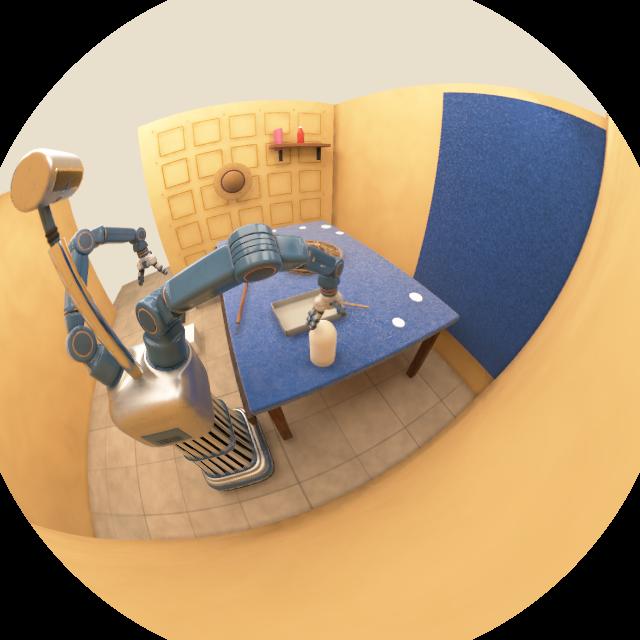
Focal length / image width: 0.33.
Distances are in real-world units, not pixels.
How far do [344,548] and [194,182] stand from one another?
9.109ft

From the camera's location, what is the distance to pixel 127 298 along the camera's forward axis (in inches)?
100.47

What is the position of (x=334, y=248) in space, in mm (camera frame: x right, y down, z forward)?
(120, -593, 1702)

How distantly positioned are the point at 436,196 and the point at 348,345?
50.52 inches

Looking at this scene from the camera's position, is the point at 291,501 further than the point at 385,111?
No

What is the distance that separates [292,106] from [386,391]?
10.321 ft

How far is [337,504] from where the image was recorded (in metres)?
0.64

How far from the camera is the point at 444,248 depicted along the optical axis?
1361 millimetres

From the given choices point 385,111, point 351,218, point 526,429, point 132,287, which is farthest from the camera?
point 132,287

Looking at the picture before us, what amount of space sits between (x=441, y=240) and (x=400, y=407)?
4.307 ft

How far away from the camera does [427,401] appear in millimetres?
1487

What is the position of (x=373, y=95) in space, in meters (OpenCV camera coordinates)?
(0.527, -2.212, 1.216)

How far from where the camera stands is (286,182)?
7.323 ft

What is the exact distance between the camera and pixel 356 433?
4.389 feet

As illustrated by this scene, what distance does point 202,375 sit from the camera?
0.69m

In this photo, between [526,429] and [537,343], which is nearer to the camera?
[526,429]

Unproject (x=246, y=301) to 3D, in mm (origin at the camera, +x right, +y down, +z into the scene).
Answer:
(-448, -113, 1249)

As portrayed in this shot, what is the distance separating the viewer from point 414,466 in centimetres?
51.0

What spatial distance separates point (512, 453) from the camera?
0.339 feet

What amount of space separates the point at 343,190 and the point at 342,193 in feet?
0.16

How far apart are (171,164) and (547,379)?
2.89 meters

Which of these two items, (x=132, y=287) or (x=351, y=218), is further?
(x=132, y=287)

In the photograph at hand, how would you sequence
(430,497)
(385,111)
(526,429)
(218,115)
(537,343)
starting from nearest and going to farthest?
(526,429) < (430,497) < (537,343) < (385,111) < (218,115)
